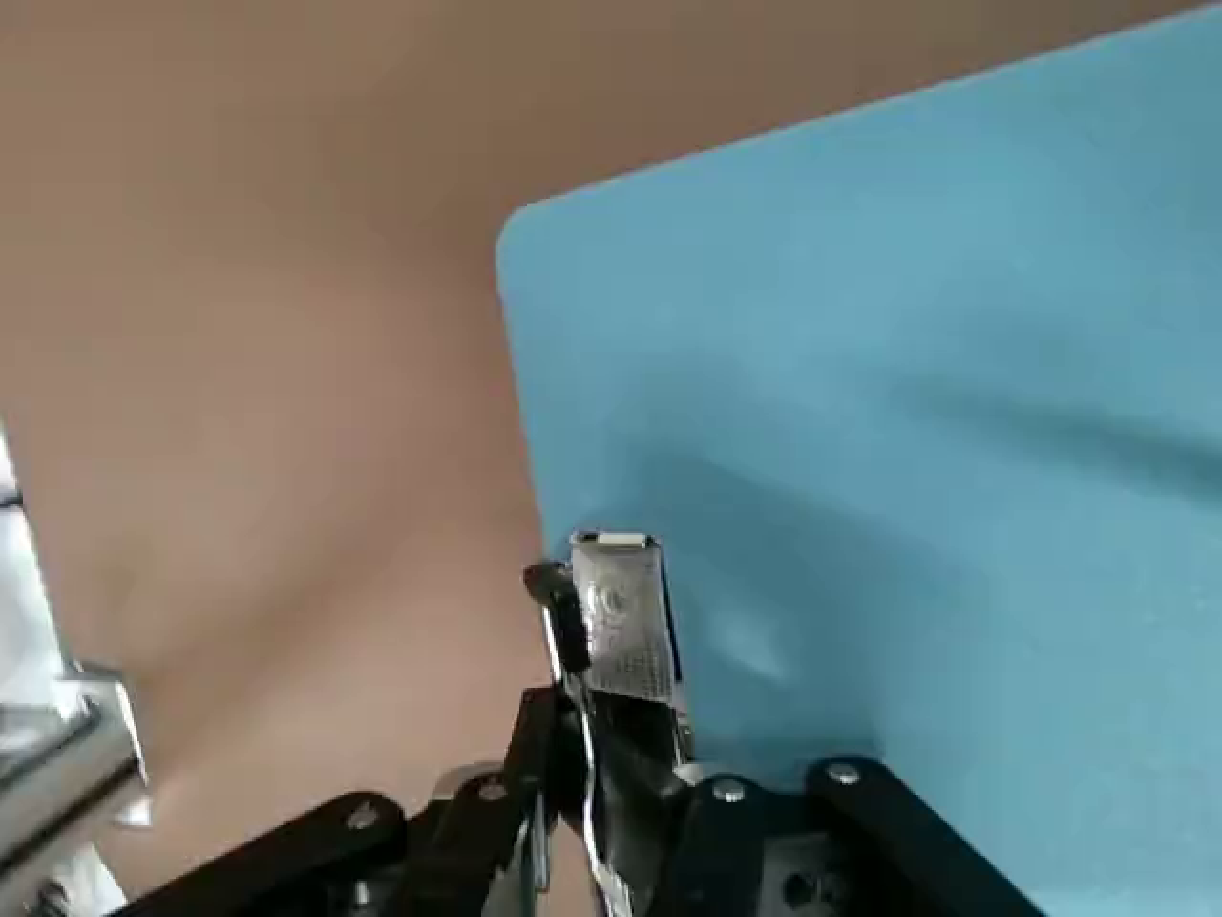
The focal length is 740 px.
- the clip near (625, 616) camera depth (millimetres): 126
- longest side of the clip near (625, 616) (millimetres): 28
